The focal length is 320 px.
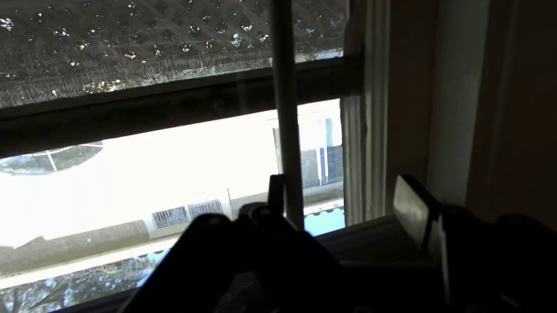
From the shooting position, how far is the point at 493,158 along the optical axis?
0.226m

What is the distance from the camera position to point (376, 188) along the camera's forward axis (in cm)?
27.9

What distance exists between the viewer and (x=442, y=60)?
0.760 ft

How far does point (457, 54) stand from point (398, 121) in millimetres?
60

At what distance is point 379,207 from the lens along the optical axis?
0.927ft

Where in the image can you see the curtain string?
[287,118]

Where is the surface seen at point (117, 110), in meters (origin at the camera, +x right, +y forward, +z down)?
(-0.113, 0.221, -0.033)

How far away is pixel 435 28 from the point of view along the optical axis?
23.0cm

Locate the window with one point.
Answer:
(183, 107)

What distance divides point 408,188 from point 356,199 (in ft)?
0.572

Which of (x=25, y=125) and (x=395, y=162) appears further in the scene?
(x=395, y=162)

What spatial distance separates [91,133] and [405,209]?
8.09 inches

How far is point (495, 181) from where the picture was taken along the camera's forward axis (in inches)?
9.16

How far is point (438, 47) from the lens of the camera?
0.233 m

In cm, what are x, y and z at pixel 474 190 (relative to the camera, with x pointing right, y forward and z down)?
(14.2, 23.5, 2.4)

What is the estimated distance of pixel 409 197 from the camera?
149 mm

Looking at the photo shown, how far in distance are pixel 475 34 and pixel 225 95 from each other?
172 millimetres
